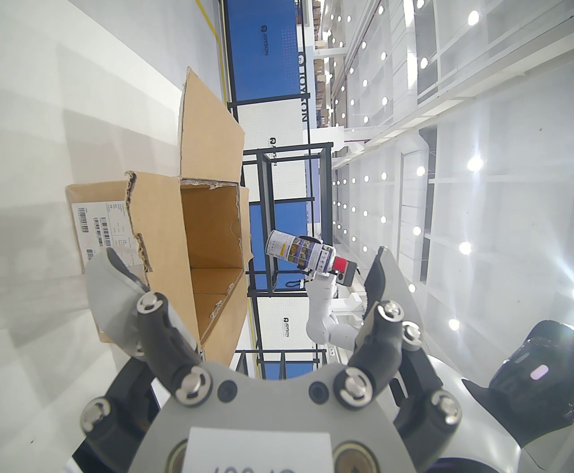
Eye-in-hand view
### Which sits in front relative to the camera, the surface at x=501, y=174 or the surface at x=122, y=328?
It looks like the surface at x=122, y=328 is nearer.

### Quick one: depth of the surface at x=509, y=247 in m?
Depth: 3.39 metres.

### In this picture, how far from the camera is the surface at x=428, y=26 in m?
The camera is 3.68 metres from the surface at x=428, y=26.

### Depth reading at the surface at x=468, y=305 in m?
Approximately 4.04 metres.

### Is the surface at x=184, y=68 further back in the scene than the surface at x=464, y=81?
No

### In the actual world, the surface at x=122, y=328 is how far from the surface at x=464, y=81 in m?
Roughly 5.46 metres.

